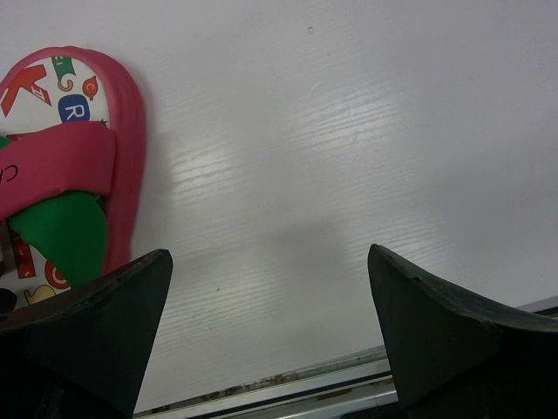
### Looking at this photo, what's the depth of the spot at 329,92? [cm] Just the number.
24.8

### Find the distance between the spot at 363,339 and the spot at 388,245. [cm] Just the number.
7.3

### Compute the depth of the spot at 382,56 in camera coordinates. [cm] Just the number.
24.4

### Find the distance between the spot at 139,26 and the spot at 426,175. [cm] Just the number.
23.7

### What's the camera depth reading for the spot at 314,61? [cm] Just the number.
24.7

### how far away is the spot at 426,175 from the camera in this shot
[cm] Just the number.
24.8

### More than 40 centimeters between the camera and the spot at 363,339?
No

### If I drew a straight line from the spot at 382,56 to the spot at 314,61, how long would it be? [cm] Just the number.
4.8

